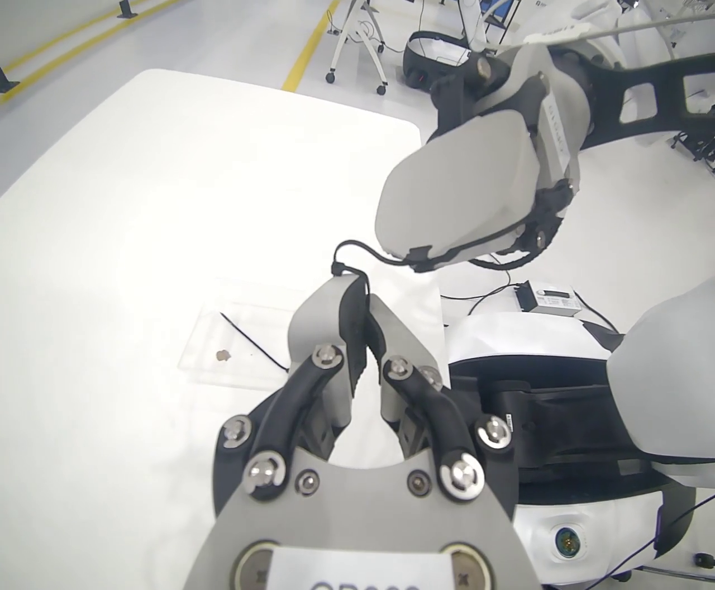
Tell me by how much the surface at <639, 270> is farther from the camera than the surface at <295, 307>.
1. 121.7 cm
2. 244.7 cm
3. 492.1 cm
1.

whether the surface at <633, 244> is farther from the viewer than the surface at <600, 352>
1. Yes
2. No
1.

Where along the depth axis is the surface at <87, 163>, counting from the camera?
1. 14.1 cm
2. 8.9 cm
3. 35.0 cm
4. 22.2 cm
3.

Please tell me whether the surface at <179, 405> or the surface at <648, 320> is farther from the camera.
1. the surface at <179, 405>
2. the surface at <648, 320>
2.

